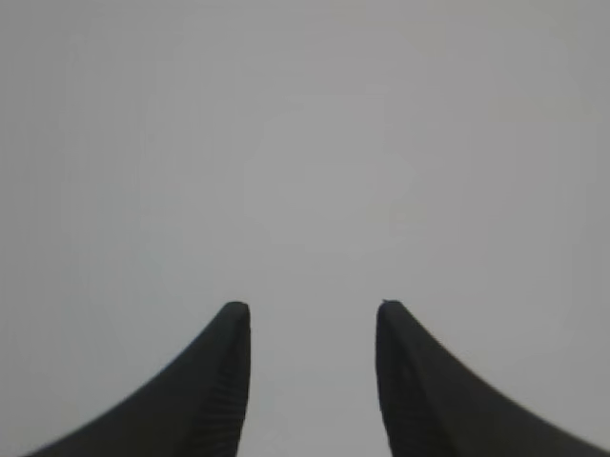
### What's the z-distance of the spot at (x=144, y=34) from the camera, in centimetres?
37.1 centimetres, roughly.

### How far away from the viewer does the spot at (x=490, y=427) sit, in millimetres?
About 67 millimetres from the camera.

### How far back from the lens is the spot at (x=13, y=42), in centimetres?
It's about 36.4 centimetres away.

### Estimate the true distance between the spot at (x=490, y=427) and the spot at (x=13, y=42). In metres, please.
Around 0.422 metres.

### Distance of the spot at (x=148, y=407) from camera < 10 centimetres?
yes

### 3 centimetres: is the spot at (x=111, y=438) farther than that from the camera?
yes

